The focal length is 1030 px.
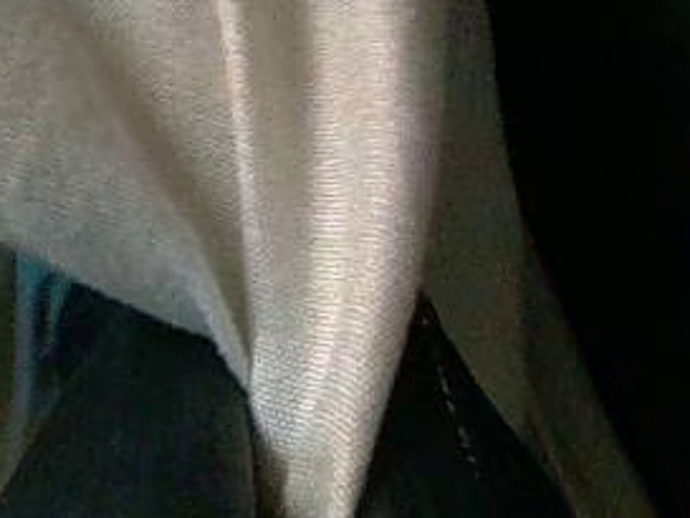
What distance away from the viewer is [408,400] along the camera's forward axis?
71 mm

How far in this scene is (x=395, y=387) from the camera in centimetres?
7.1

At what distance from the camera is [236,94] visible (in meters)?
0.067

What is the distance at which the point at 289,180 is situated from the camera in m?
0.068

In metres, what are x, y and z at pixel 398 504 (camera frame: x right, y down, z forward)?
(0.003, 0.015, 0.064)

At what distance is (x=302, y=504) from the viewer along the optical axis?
6.7 cm

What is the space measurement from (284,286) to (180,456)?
0.013m

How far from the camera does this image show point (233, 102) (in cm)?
6.7

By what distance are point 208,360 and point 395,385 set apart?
13 mm

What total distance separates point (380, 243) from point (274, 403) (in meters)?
0.013

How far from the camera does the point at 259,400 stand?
0.230ft

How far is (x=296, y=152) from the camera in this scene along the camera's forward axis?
6.7 centimetres

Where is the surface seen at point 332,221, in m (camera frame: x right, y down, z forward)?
(-0.001, -0.003, 0.072)

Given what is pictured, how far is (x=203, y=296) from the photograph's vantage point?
7.2 cm

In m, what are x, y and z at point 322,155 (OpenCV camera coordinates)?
(-0.002, -0.007, 0.068)
